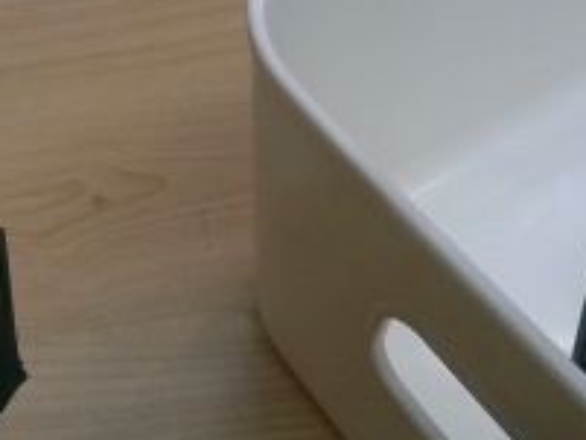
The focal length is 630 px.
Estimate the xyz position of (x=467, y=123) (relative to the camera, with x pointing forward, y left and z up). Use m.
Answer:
(0.212, -0.056, 0.031)

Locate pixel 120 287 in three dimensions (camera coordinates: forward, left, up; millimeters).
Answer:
(175, 49, -19)

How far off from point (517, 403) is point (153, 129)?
15.9 centimetres

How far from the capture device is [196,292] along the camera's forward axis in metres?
0.176

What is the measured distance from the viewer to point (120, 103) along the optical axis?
0.217 meters

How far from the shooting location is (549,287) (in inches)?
7.47

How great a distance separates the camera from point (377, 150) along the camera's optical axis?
19.0cm

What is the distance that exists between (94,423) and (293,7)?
0.108m

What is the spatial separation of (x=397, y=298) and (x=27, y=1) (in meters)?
0.219

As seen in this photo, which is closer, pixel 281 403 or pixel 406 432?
pixel 406 432

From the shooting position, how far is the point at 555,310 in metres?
0.185

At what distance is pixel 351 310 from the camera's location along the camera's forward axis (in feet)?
0.360

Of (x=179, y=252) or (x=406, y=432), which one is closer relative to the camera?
(x=406, y=432)

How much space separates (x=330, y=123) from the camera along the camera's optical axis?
0.304 ft

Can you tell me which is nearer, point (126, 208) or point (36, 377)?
point (36, 377)

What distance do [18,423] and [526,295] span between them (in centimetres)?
14.3

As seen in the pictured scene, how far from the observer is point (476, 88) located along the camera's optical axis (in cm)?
20.5

